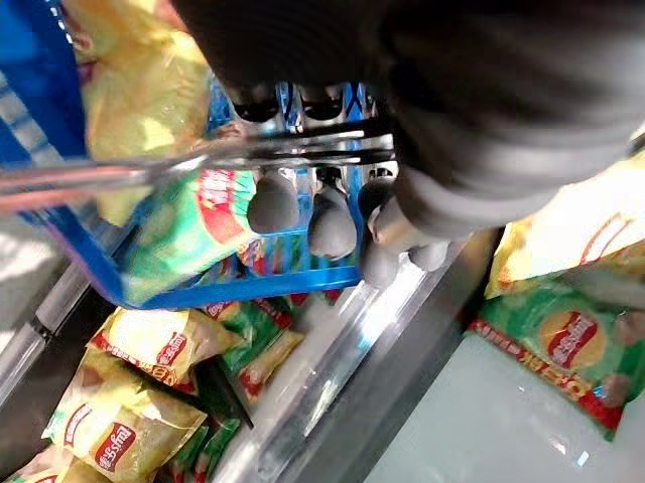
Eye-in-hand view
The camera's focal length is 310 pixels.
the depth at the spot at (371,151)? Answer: about 4.7in
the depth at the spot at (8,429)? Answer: about 19.0in
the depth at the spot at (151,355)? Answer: about 19.3in
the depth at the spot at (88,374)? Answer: about 19.4in
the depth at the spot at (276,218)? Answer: about 4.8in
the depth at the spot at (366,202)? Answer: about 5.1in
